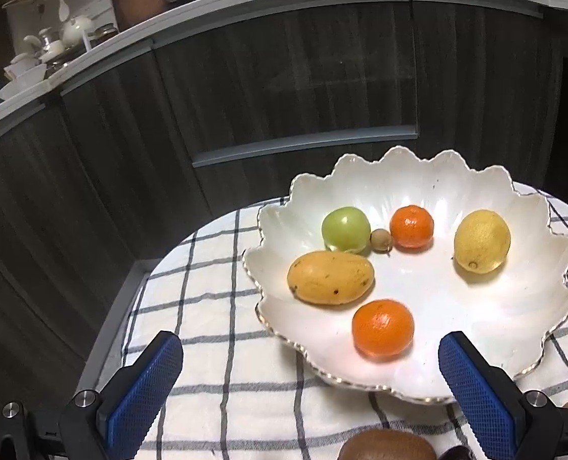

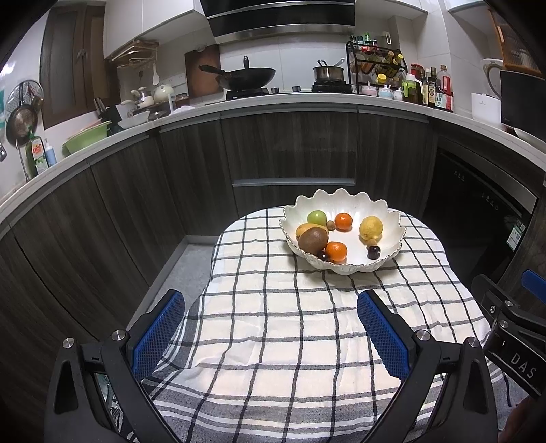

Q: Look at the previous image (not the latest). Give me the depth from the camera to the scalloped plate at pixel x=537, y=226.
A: 22.0 centimeters.
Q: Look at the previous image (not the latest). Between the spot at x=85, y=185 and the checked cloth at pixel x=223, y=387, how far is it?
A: 89.4 centimeters.
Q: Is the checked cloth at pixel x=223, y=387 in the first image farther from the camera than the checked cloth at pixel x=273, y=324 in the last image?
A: No.
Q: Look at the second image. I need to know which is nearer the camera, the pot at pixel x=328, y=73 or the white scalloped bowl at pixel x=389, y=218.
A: The white scalloped bowl.
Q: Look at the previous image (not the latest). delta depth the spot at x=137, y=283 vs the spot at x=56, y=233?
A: 36.1 centimeters.
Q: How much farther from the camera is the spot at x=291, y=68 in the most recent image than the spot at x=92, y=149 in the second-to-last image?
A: 26.9 centimeters.
